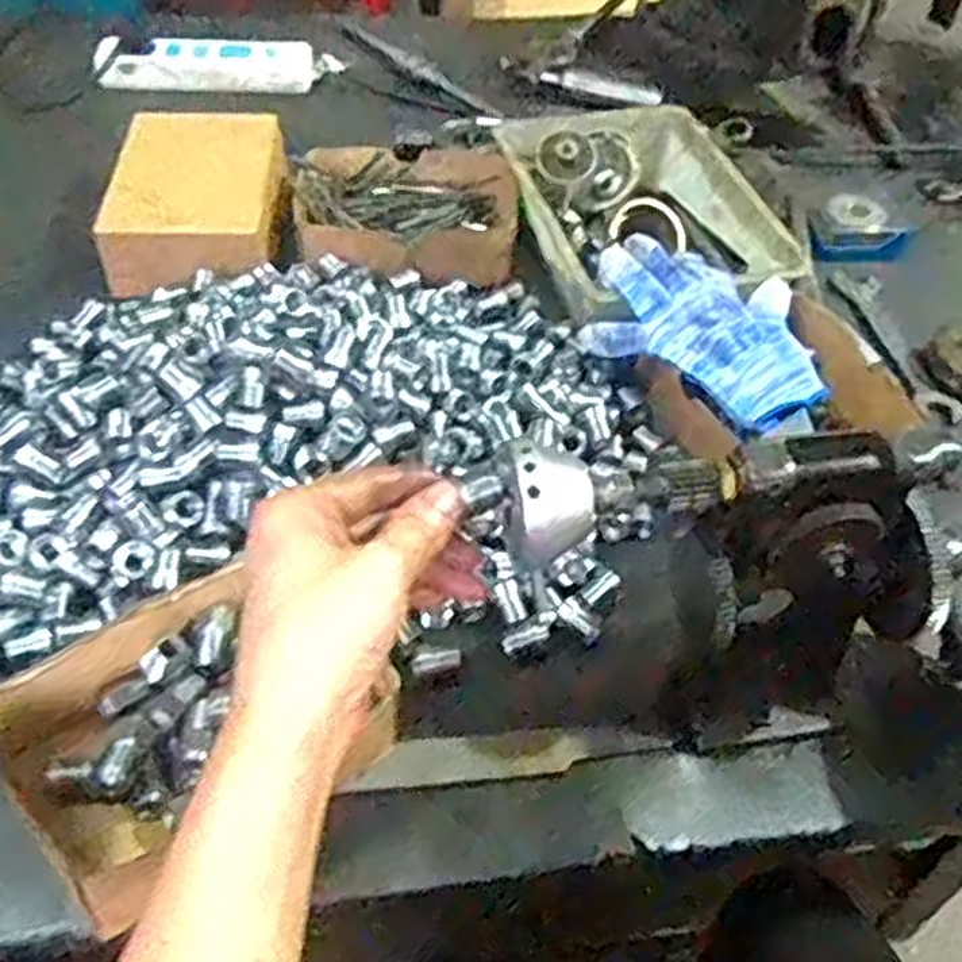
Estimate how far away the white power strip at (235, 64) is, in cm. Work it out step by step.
Endpoints: (92, 62), (344, 70)
Real size ≈ 24.9 cm
Size in pixels = sqrt((344 - 92)^2 + (70 - 62)^2) = 252 px
Focal length ≈ 970 px
Distance = focal length * real size / size in pixels = 970 * 24.9 / 252 = 95.8 cm
